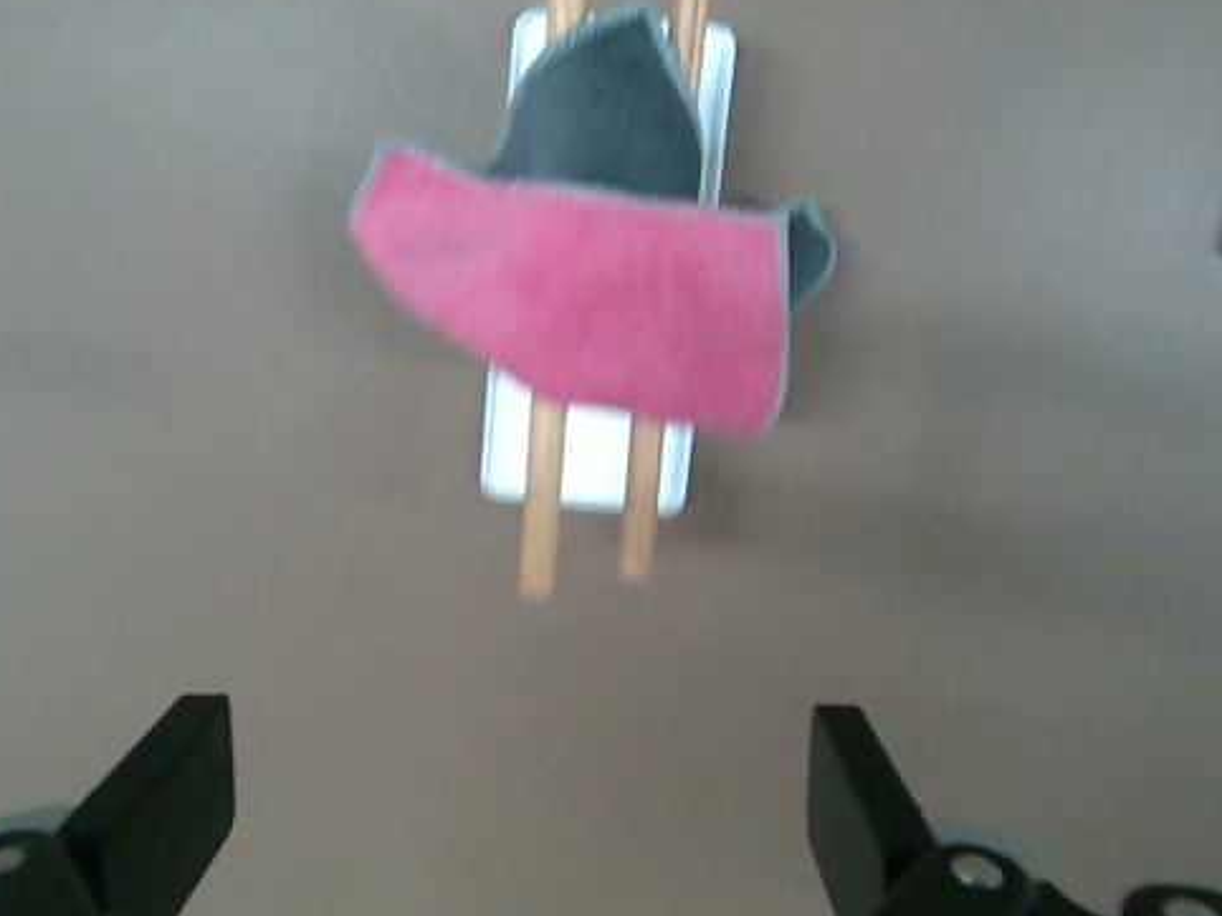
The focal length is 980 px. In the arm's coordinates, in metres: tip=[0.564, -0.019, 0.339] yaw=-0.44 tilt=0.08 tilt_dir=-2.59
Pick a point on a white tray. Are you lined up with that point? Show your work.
White tray: at (595, 433)
Spot straight below the gripper: (593, 400)
Error right in the image ≈ 0.001 m
Error up in the image ≈ -0.016 m
Image right, in the arm's axes = (cos(yaw), sin(yaw)) = (cos(-0.44), sin(-0.44)) = (0.905, -0.426)
Image up, in the arm's axes = (-sin(yaw), cos(yaw)) = (0.426, 0.905)
Move = error right × image right + error up × image up = 0.001 × (0.905, -0.426) + (-0.016) × (0.426, 0.905) = (-0.006, -0.015) m
New position = tip + move = (0.564, -0.019) + (-0.006, -0.015) = (0.558, -0.034) m
Distance to move = √((-0.006)² + (-0.015)²) = 0.016 m
Lined up (within 0.02 m)? 0.016 < 0.02, so yes
